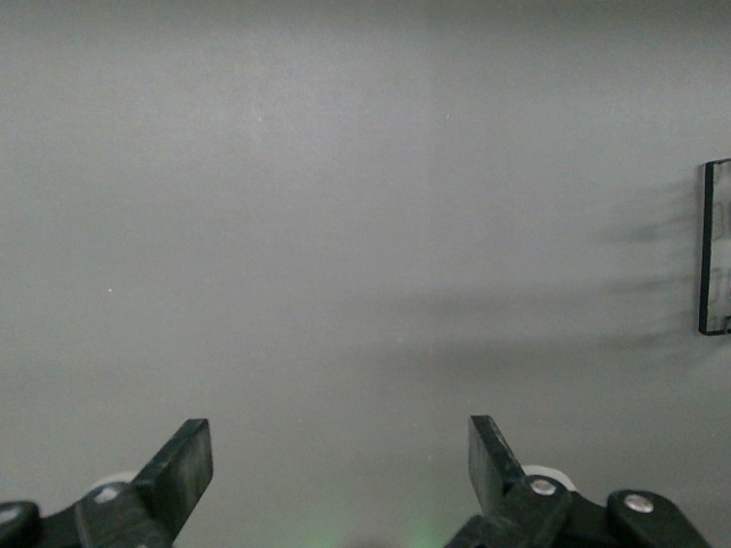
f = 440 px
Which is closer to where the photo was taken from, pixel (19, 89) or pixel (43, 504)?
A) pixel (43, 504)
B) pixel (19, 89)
B) pixel (19, 89)
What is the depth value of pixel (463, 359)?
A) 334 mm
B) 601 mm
B) 601 mm
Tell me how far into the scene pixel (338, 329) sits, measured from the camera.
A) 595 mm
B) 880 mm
A) 595 mm
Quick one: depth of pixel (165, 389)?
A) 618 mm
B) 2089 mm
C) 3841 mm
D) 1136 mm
A) 618 mm
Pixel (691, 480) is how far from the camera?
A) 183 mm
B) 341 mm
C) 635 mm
C) 635 mm
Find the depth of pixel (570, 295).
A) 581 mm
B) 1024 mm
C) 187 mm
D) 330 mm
A) 581 mm
